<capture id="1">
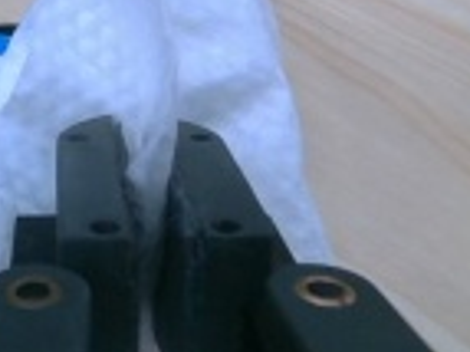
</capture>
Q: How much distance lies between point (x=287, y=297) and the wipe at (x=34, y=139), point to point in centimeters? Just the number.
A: 4.6
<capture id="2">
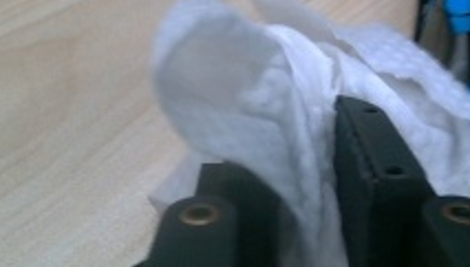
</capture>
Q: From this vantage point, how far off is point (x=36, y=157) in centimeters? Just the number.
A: 13.3
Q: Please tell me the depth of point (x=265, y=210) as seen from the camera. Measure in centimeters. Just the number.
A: 7.8
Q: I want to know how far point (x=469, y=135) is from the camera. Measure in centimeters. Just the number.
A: 9.7
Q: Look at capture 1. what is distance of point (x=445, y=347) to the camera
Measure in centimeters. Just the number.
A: 12.3
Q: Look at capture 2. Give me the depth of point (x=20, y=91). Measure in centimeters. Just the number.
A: 14.0
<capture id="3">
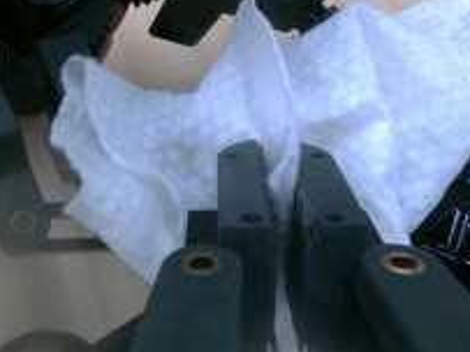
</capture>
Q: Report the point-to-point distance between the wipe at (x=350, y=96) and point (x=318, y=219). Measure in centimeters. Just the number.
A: 3.7
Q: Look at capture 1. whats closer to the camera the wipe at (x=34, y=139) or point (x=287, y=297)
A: point (x=287, y=297)
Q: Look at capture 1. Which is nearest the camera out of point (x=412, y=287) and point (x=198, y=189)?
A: point (x=198, y=189)
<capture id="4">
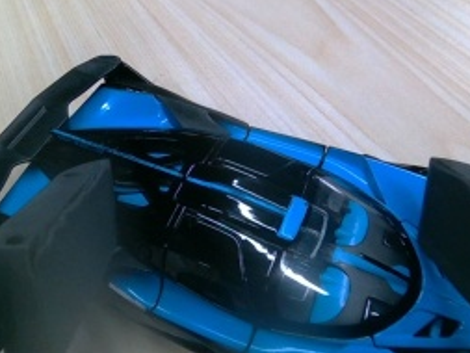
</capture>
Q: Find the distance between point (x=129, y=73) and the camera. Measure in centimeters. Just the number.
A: 13.3
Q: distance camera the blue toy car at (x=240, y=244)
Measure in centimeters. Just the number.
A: 9.4
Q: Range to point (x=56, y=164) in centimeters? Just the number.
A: 11.8
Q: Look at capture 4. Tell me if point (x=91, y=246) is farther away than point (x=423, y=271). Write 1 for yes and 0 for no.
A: 0
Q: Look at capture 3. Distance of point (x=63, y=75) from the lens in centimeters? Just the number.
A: 10.8
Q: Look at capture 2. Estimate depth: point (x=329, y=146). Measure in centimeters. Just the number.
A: 8.8
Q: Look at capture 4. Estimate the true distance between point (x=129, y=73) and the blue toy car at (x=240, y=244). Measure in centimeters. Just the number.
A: 7.3
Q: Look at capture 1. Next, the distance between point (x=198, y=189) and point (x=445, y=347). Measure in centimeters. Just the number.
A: 5.9
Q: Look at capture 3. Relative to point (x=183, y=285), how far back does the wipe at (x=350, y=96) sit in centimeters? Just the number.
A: 3.7
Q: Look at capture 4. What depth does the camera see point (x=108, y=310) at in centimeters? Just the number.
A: 12.0
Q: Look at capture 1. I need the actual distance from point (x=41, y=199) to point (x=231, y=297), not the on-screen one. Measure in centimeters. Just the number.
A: 3.3
